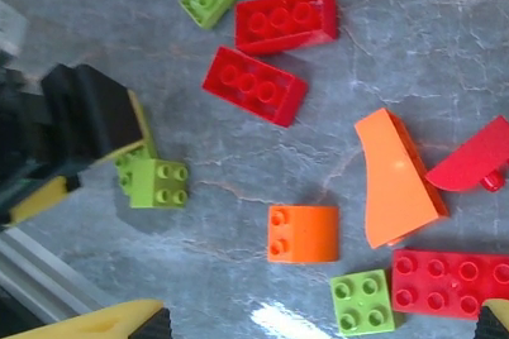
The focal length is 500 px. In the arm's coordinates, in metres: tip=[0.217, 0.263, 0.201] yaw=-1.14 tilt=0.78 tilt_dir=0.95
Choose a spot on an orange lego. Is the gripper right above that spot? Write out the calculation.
Orange lego: pixel (304, 233)
Where the gripper would land: (473, 271)
Offset right in the image ~ -0.091 m
Offset up in the image ~ 0.019 m
Image right, in the arm's axes = (cos(yaw), sin(yaw)) = (cos(-1.14), sin(-1.14)) = (0.418, -0.909)
Image up, in the arm's axes = (-sin(yaw), cos(yaw)) = (0.909, 0.418)
Move = offset right * image right + offset up * image up = -0.091 * (0.418, -0.909) + 0.019 * (0.909, 0.418) = (-0.021, 0.091) m
Target = tip + move = (0.217, 0.263) + (-0.021, 0.091) = (0.196, 0.354) m
Length of the move = sqrt((-0.021)**2 + 0.091**2) = 0.093 m
Lined up (within 0.02 m)? 0.093 >= 0.02, so no
